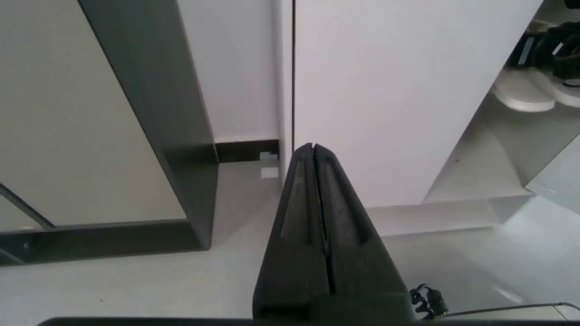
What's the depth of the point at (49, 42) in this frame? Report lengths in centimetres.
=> 28.6cm
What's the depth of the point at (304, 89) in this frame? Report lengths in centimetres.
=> 35.2cm
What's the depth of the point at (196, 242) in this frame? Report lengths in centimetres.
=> 63.1cm
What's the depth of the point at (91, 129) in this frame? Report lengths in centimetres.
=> 37.0cm
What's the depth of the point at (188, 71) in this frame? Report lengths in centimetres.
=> 57.4cm
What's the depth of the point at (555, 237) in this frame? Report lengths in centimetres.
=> 66.5cm
